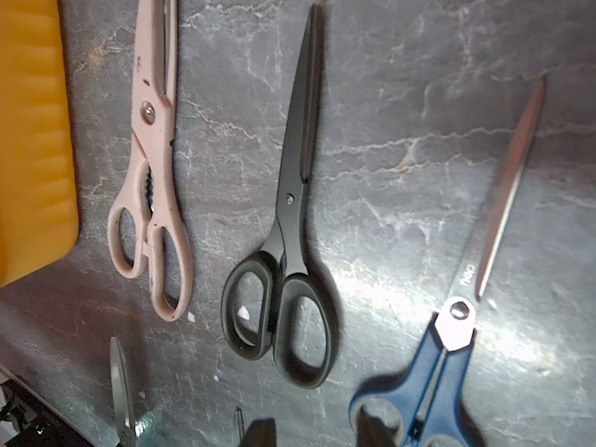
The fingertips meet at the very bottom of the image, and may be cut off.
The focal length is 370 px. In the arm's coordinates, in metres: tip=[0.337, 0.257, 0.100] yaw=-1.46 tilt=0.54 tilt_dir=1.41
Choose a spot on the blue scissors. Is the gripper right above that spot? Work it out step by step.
Blue scissors: pixel (433, 380)
Spot straight below the gripper: (411, 295)
Gap right in the picture ~ 0.014 m
Gap up in the picture ~ -0.035 m
Picture right, in the arm's axes = (cos(yaw), sin(yaw)) = (cos(-1.46), sin(-1.46)) = (0.111, -0.994)
Picture up, in the arm's axes = (-sin(yaw), cos(yaw)) = (0.994, 0.111)
Move = gap right * picture right + gap up * picture up = 0.014 * (0.111, -0.994) + (-0.035) * (0.994, 0.111) = (-0.033, -0.018) m
Target = tip + move = (0.337, 0.257) + (-0.033, -0.018) = (0.304, 0.239) m
Distance to move = sqrt((-0.033)**2 + (-0.018)**2) = 0.038 m
Lined up (within 0.02 m)? 0.038 >= 0.02, so no
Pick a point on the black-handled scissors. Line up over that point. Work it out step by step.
Black-handled scissors: pixel (274, 262)
Spot straight below the gripper: (411, 295)
Gap right in the picture ~ -0.069 m
Gap up in the picture ~ 0.003 m
Picture right, in the arm's axes = (cos(yaw), sin(yaw)) = (cos(-1.46), sin(-1.46)) = (0.111, -0.994)
Picture up, in the arm's axes = (-sin(yaw), cos(yaw)) = (0.994, 0.111)
Move = gap right * picture right + gap up * picture up = -0.069 * (0.111, -0.994) + 0.003 * (0.994, 0.111) = (-0.005, 0.069) m
Target = tip + move = (0.337, 0.257) + (-0.005, 0.069) = (0.332, 0.326) m
Distance to move = sqrt((-0.005)**2 + 0.069**2) = 0.069 m
Lined up before moving (within 0.02 m)? 0.069 >= 0.02, so no
